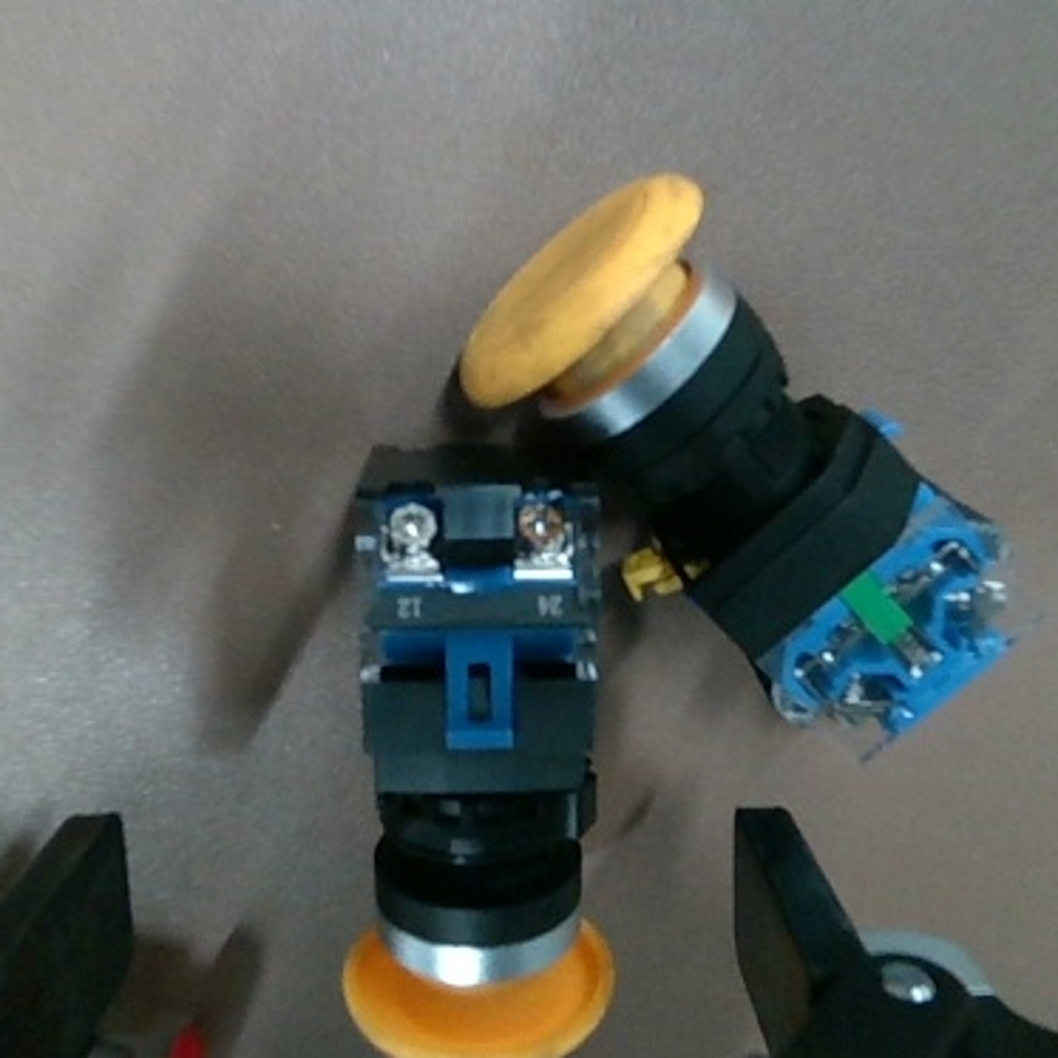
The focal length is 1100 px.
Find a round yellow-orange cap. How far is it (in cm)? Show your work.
Location: (486, 1031)
Edges: (351, 1008), (612, 998)
Size in pixels = √((612 − 351)² + (1008 − 998)²) = 261 px
Physical size ≈ 3.6 cm
Depth = focal length × physical size / size in pixels = 1100 × 3.6 / 261 = 15.2 cm
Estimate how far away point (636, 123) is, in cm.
15.4
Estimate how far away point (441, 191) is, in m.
0.16
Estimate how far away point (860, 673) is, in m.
0.15
